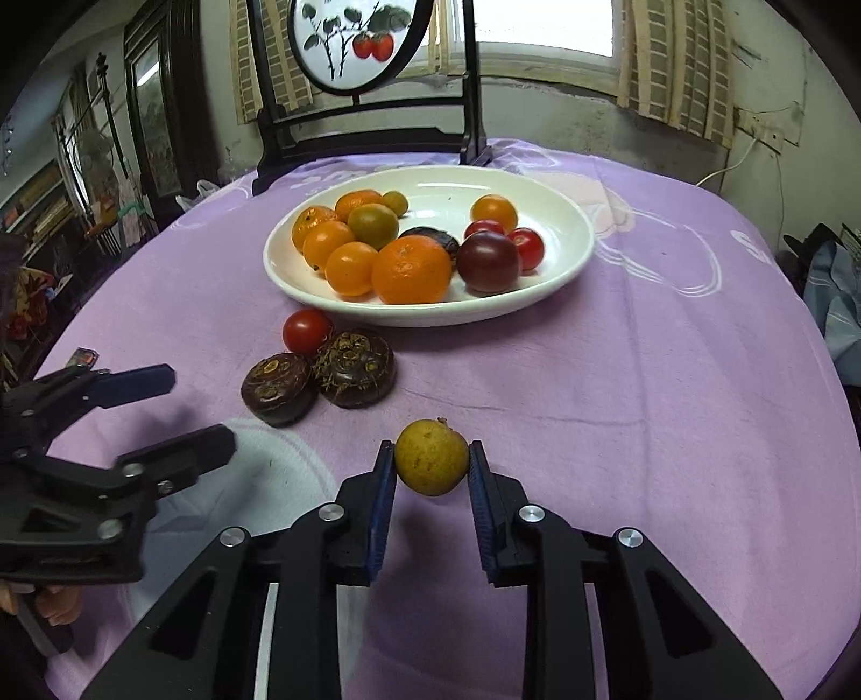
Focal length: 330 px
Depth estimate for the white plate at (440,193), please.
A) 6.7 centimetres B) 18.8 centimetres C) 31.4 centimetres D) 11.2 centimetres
C
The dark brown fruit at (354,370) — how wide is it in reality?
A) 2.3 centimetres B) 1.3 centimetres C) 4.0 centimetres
C
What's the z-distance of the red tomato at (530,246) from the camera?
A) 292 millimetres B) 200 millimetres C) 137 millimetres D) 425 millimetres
B
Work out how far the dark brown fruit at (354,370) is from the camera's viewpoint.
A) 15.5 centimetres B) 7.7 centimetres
A
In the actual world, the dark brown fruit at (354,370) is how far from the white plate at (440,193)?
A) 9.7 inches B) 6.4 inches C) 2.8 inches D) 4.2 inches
A
